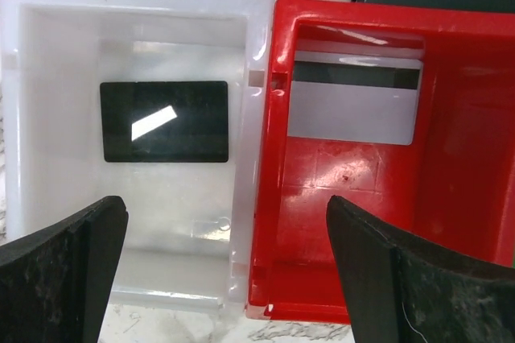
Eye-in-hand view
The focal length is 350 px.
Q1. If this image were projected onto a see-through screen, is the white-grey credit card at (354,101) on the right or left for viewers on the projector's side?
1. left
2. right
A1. 2. right

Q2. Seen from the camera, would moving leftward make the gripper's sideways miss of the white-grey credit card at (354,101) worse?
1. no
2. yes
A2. 2. yes

